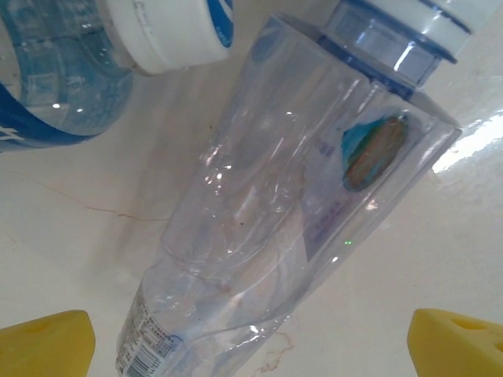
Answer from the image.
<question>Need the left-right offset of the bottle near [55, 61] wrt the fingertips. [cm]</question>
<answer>Left 4.5 centimeters</answer>
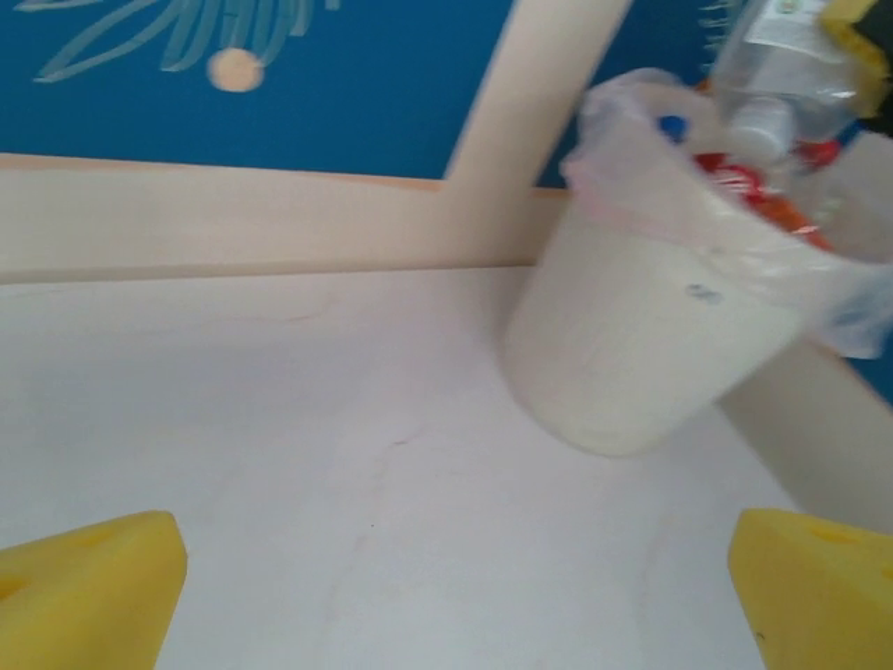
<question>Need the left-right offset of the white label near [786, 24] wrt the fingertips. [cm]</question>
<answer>Right 22.0 centimeters</answer>
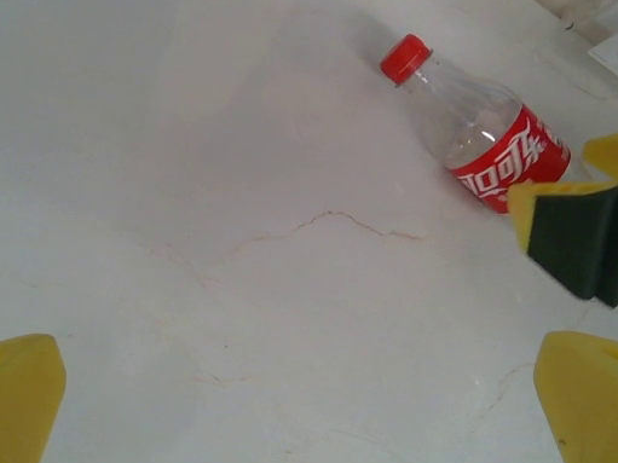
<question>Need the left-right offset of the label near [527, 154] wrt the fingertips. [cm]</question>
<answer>Right 14.1 centimeters</answer>
